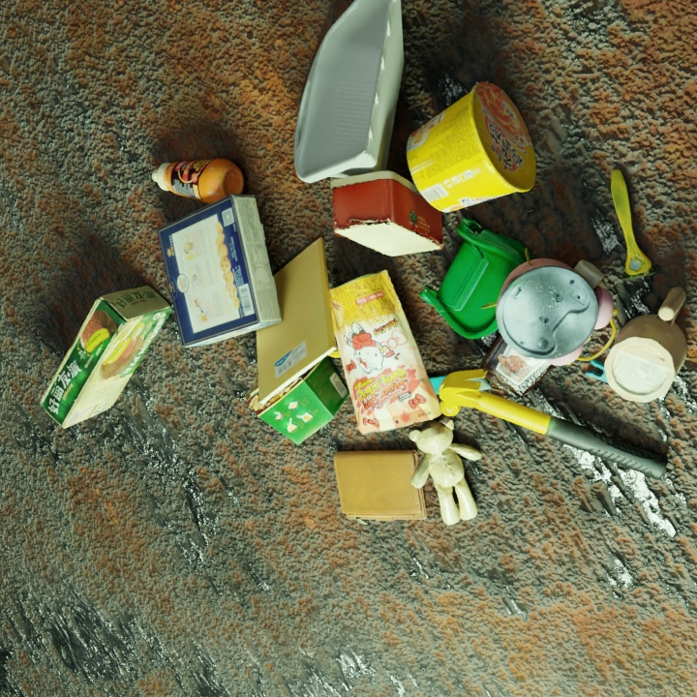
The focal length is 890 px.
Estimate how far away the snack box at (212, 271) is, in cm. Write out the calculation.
Edges: (205, 206), (234, 337)
Real span: about 19.0 cm
Span in the image = sqrt((234 - 205)^2 + (337 - 206)^2) = 134 px
Depth = focal length * real span / span in the image = 890 * 19.0 / 134 = 126.2 cm
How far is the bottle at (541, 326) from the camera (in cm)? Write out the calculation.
Edges: (524, 261), (523, 393)
Real span: about 16.7 cm
Span in the image = sqrt((524 - 523)^2 + (393 - 261)^2) = 132 px
Depth = focal length * real span / span in the image = 890 * 16.7 / 132 = 112.6 cm
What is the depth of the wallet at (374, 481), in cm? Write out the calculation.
Edges: (338, 491), (423, 491)
Real span: about 12.4 cm
Span in the image = 423 - 338 = 85 px
Depth = focal length * real span / span in the image = 890 * 12.4 / 85 = 129.8 cm
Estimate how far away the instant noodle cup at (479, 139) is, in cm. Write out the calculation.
Edges: (407, 162), (527, 130)
Real span: about 15.0 cm
Span in the image = sqrt((527 - 407)^2 + (162 - 130)^2) = 124 px
Depth = focal length * real span / span in the image = 890 * 15.0 / 124 = 107.7 cm
